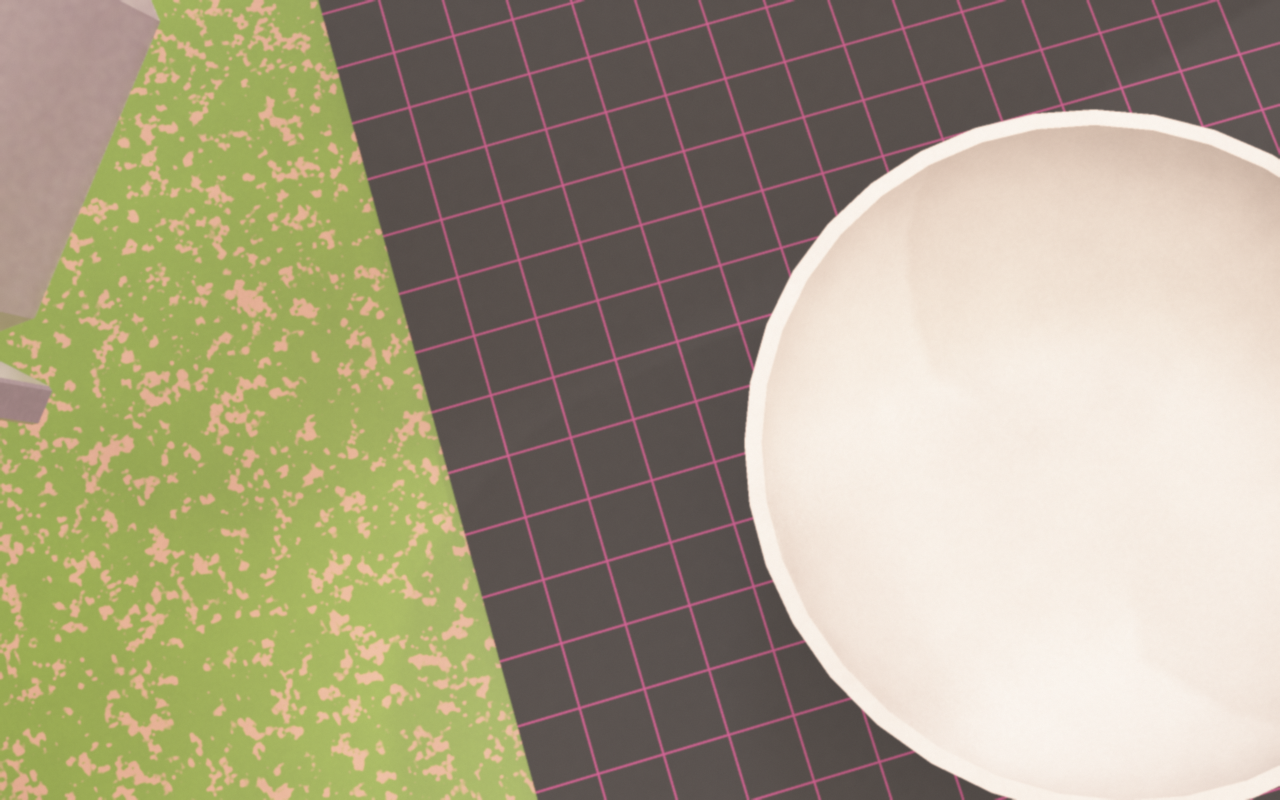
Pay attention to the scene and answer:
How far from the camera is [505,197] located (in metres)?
0.407

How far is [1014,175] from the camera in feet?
1.244

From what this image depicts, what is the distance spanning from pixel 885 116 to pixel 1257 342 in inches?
3.47

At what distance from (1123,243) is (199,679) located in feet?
0.659

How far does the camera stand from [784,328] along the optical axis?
36.0 cm

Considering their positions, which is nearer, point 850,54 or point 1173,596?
point 1173,596

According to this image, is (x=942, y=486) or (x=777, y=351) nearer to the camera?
(x=777, y=351)

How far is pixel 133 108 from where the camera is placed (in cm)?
41.5

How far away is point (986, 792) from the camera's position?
37.4 centimetres

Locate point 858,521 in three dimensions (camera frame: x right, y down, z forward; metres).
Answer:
(0.042, 0.023, 0.379)

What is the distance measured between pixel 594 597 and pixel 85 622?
3.96 inches

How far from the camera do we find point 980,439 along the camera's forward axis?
387 mm

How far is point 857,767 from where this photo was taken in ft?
1.232

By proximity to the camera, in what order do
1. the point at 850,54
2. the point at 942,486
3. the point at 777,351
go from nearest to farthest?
the point at 777,351 → the point at 942,486 → the point at 850,54

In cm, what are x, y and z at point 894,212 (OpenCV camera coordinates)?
(4.8, -3.6, 37.4)

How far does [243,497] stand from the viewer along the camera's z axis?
393 mm

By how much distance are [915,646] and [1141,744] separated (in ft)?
0.146

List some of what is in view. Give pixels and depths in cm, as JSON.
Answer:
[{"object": "bowl", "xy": [1041, 457], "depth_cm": 38.6}]
